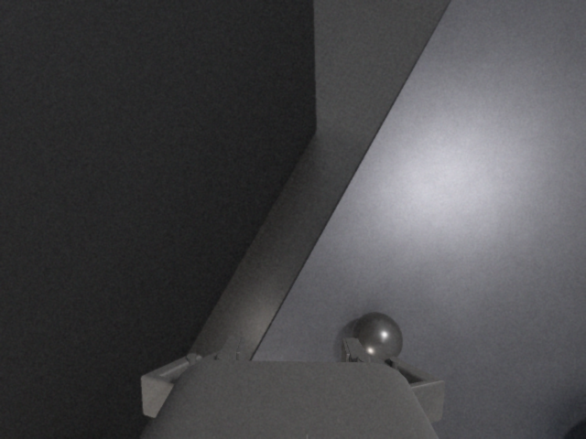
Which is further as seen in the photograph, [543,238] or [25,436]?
[25,436]

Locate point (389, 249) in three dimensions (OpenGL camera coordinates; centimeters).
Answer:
(8.7, -2.7, -27.5)

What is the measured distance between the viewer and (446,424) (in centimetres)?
25.0

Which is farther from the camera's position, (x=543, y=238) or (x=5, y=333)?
(x=5, y=333)

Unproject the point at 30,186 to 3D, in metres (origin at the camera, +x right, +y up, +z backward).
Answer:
(-0.214, 0.027, -0.250)

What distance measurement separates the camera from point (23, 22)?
0.194 metres

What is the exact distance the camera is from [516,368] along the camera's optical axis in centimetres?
25.2

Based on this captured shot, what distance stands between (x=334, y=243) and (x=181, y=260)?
401mm

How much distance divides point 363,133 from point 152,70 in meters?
0.849

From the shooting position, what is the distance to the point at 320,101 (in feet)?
3.540

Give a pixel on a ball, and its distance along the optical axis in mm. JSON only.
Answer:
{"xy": [378, 335], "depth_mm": 228}

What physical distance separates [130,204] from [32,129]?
0.151 m

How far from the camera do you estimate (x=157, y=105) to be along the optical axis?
333mm

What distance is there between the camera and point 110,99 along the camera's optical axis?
276mm

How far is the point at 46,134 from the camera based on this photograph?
0.241m

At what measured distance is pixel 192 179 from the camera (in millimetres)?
476

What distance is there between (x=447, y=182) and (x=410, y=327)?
13.4 cm

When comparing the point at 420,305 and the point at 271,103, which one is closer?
the point at 420,305
